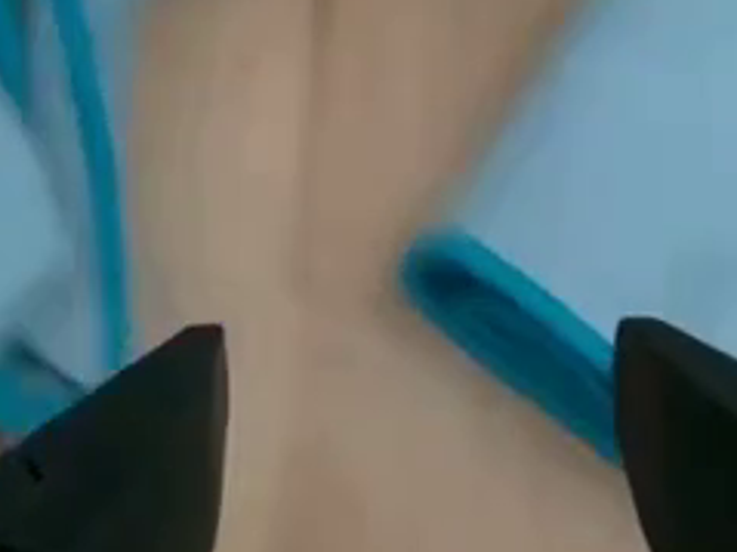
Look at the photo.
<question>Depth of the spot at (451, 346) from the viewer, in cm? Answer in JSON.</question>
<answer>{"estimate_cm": 18.7}</answer>
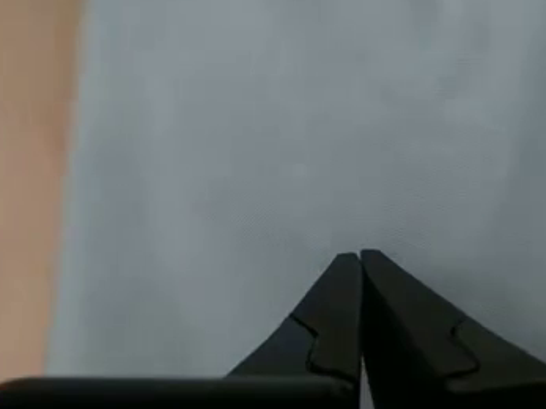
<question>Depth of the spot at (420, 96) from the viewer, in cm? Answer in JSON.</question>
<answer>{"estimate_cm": 11.2}</answer>
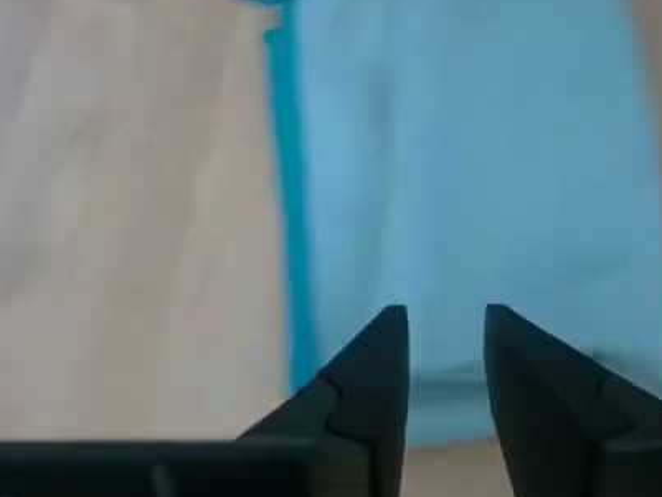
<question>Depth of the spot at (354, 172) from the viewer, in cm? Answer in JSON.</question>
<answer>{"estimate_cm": 19.0}</answer>
